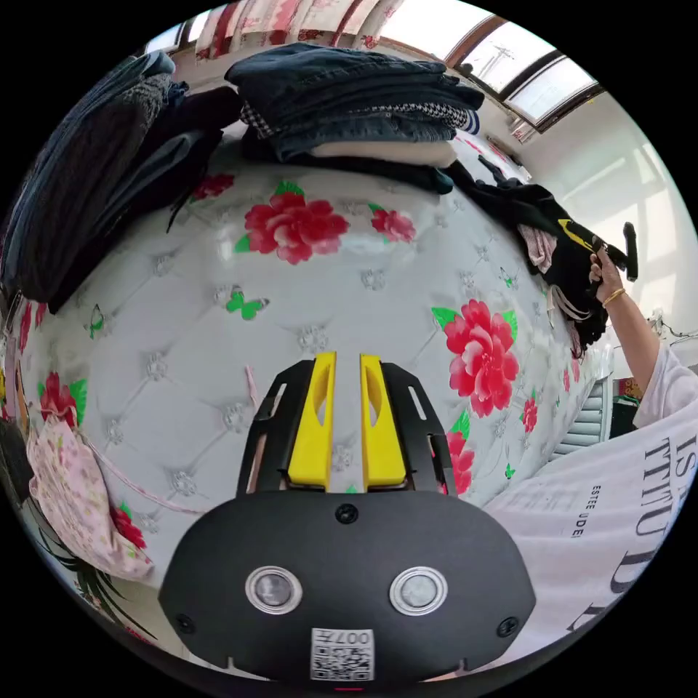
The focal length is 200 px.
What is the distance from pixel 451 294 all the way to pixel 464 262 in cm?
12.0

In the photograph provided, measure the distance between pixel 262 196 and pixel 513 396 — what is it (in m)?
0.688

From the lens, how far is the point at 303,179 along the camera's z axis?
0.328 m

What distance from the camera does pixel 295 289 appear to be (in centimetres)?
29.2

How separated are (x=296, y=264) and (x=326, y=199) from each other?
0.171 m

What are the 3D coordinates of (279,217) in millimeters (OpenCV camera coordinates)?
(-129, -244, 302)

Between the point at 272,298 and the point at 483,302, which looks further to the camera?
the point at 483,302

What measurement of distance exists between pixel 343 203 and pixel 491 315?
15.98 inches

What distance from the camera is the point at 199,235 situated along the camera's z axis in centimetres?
25.6

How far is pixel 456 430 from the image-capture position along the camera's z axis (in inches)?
13.05

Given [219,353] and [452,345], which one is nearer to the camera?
[219,353]

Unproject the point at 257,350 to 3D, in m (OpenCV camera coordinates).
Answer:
(-0.130, -0.006, 0.263)

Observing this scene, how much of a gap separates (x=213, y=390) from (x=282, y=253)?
230 millimetres

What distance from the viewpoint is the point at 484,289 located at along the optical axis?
1.364 feet

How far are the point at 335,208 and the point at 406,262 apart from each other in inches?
6.88

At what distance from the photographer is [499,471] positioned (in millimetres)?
352

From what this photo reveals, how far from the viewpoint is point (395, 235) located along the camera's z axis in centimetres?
36.4

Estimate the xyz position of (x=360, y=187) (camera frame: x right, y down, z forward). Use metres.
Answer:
(0.019, -0.372, 0.365)

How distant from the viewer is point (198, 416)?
8.87 inches

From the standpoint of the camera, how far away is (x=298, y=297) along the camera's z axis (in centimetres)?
29.1

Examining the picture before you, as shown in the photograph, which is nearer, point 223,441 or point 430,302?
point 223,441
